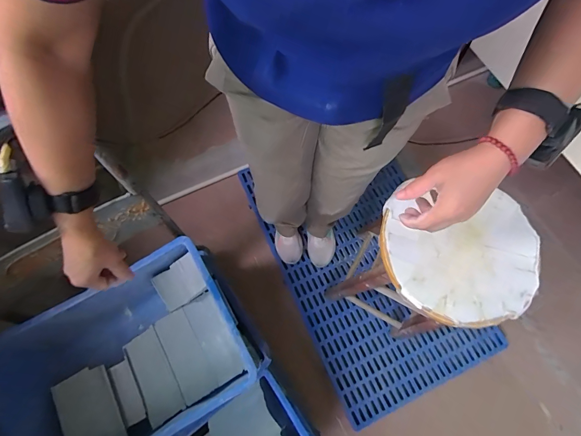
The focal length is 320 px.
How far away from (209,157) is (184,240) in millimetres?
912

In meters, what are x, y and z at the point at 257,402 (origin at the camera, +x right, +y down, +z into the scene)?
(-0.084, 0.466, 0.819)

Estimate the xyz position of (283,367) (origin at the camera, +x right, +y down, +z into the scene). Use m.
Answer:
(-0.024, 0.497, 1.073)

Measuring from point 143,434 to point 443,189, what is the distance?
0.761 m

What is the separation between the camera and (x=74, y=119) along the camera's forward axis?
33.7 centimetres

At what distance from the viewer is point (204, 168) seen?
5.126 ft

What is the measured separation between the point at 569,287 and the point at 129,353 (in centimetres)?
152.4

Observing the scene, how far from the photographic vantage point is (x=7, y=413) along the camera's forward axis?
73.2 cm

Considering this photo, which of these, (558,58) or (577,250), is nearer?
(558,58)

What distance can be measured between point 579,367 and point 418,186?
1273 mm

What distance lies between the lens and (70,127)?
0.337 meters

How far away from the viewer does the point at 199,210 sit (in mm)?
1266

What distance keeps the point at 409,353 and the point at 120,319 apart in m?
0.902

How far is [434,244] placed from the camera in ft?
1.930

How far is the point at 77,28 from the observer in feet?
0.990

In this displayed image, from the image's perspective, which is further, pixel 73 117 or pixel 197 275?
pixel 197 275

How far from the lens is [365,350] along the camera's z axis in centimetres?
110.4

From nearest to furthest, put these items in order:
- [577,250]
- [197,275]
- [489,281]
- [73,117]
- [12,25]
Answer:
[12,25], [73,117], [489,281], [197,275], [577,250]

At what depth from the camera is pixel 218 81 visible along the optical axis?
1.531 feet

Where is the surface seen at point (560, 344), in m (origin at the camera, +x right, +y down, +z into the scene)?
(0.986, 0.463, 1.178)

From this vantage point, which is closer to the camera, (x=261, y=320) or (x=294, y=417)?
(x=294, y=417)

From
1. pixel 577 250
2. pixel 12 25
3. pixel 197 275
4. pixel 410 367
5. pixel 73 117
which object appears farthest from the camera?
pixel 577 250

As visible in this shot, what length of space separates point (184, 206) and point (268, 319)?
1.771 feet
